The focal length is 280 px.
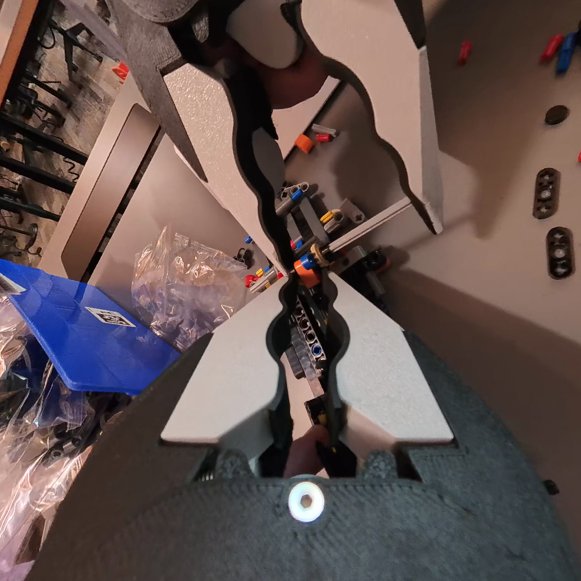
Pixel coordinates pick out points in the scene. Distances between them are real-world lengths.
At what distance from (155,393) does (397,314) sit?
0.128m

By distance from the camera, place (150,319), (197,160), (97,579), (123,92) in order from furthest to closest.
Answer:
(123,92) > (150,319) > (197,160) > (97,579)

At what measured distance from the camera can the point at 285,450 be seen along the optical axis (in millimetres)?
172

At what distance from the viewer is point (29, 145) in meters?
3.242

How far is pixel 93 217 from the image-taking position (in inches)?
16.48

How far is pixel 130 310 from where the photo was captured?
12.60 inches

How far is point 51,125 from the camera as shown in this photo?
3.334 meters

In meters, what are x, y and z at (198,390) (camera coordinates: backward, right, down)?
(-0.075, -0.024, 0.026)

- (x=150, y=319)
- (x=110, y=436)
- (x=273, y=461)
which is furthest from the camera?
(x=150, y=319)

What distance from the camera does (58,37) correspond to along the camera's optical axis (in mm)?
3321

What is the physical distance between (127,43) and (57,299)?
225 millimetres

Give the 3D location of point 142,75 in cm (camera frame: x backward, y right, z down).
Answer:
(-12.1, -5.8, -8.4)

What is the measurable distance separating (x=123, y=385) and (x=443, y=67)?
258mm

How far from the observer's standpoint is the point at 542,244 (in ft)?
0.415

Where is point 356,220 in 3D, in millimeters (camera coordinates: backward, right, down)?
(-178, 42, -43)

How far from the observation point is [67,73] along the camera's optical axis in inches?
129.73

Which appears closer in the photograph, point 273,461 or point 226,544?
point 226,544

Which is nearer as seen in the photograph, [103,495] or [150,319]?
[103,495]

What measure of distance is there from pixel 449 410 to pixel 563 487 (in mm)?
99

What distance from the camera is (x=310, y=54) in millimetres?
135

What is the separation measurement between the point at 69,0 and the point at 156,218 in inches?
7.24

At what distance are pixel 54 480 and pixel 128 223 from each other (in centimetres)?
27.0

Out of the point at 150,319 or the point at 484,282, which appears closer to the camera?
the point at 484,282
